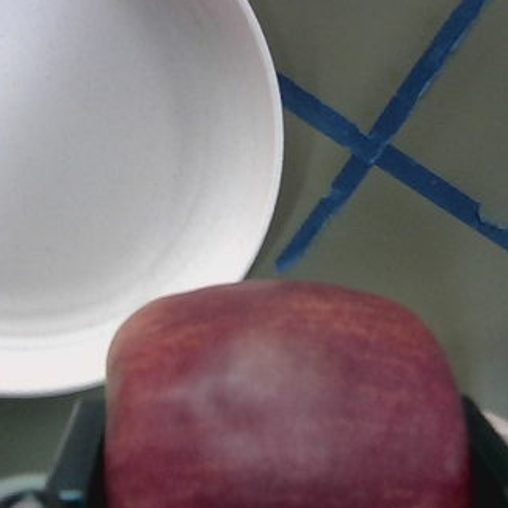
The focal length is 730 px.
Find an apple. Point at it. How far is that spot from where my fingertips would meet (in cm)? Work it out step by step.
Where the fingertips would meet: pixel (274, 429), depth ≈ 15.9 cm
Apple: pixel (287, 457), depth ≈ 12.3 cm
Ahead = object depth − fingertip depth = 12.3 − 15.9 = -3.6 cm
Right of the fingertips ≈ 0.0 cm
Down from the fingertips ≈ -0.4 cm
Distance = √(ahead² + right² + down²) = √((-3.6)² + 0.0² + (-0.4)²) = 3.6 cm
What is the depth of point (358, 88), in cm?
28.6
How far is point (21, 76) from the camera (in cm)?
27.4
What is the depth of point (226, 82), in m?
0.268
